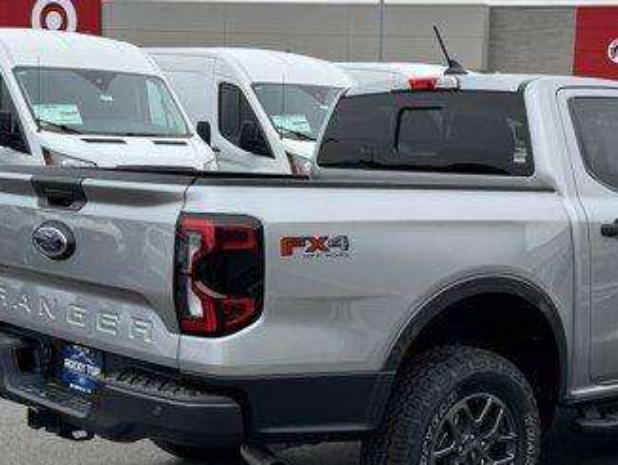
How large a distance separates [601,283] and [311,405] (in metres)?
1.47

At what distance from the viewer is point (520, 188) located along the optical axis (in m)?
4.36

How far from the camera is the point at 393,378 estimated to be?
12.6ft

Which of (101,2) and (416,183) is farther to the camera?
(101,2)

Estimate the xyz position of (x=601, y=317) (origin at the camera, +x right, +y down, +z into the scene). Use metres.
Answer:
(1.18, 0.34, 4.53)

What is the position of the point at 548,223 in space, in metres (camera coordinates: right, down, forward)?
(0.92, -0.04, 4.33)

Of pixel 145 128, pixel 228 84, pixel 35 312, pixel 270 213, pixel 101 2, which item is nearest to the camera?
pixel 270 213

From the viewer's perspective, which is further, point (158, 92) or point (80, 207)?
point (158, 92)

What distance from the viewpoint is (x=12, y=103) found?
1199 cm

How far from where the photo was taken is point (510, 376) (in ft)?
13.6

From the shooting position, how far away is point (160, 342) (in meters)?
3.68

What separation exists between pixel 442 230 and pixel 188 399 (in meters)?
1.07

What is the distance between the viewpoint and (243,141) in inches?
585

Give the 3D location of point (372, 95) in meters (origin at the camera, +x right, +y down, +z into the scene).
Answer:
(0.30, -0.64, 5.37)

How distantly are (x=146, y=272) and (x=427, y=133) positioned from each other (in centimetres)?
176

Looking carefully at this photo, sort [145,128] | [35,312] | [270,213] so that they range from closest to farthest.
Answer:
[270,213]
[35,312]
[145,128]

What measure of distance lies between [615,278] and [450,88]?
109cm

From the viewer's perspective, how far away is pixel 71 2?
42299mm

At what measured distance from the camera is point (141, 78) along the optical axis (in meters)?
12.8

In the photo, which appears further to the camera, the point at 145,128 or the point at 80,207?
the point at 145,128

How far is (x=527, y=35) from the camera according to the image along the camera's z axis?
44.5 m

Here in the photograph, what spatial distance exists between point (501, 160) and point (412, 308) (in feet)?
3.50

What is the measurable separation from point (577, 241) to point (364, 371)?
1.15 meters
